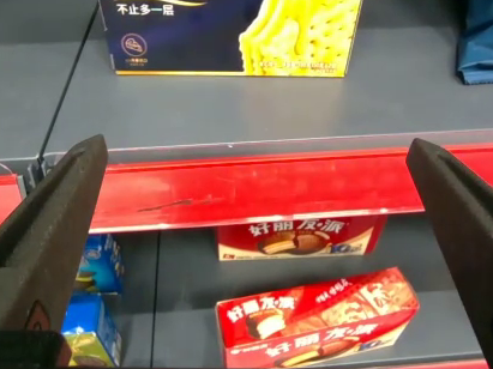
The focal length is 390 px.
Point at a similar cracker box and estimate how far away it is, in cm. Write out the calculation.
Pixel: (234, 6)
Edge pixels: (101, 11), (359, 11)
Size in pixels = 359 − 101 = 258 px
True size ≈ 15.4 cm
Depth = focal length × true size / size in pixels = 390 × 15.4 / 258 = 23.3 cm
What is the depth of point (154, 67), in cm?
26.3
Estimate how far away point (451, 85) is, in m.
0.26
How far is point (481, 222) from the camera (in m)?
0.09
